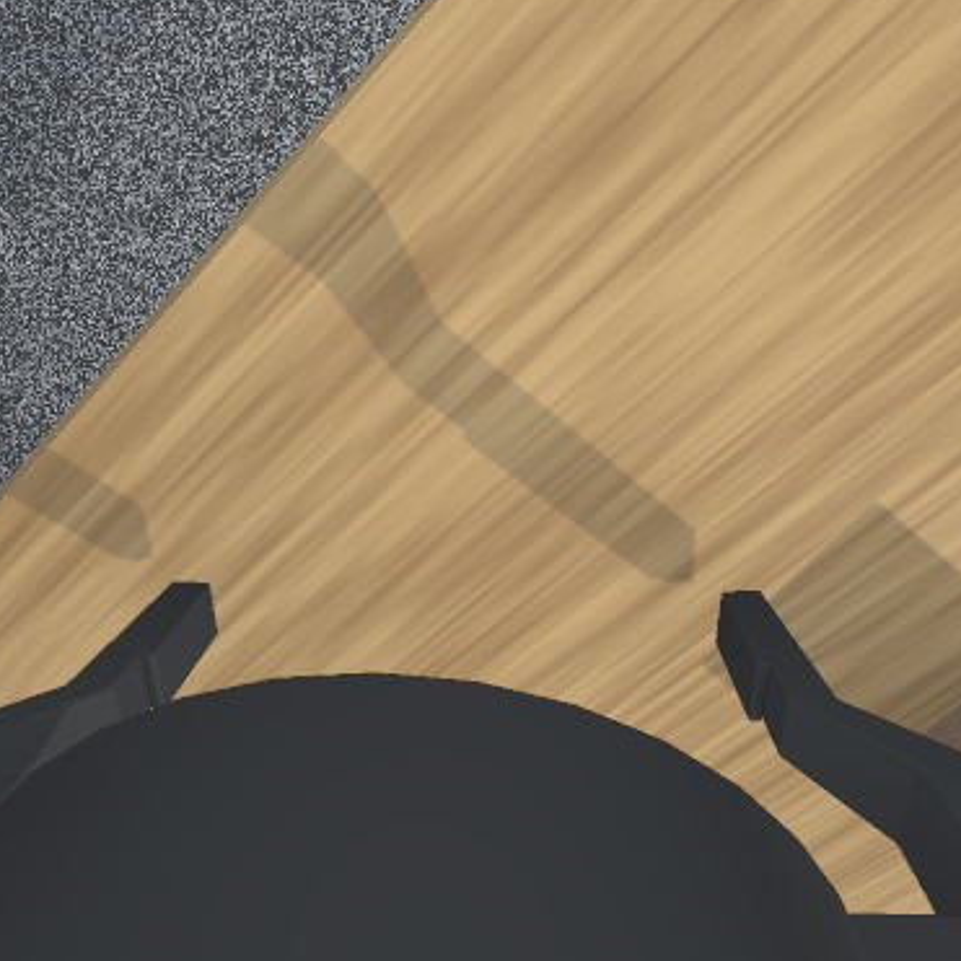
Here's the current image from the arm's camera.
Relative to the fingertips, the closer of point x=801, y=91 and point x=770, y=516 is point x=770, y=516.
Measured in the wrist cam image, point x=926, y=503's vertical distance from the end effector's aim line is 2.0cm up.
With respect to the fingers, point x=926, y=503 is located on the right.
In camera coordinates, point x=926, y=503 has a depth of 12.5cm.
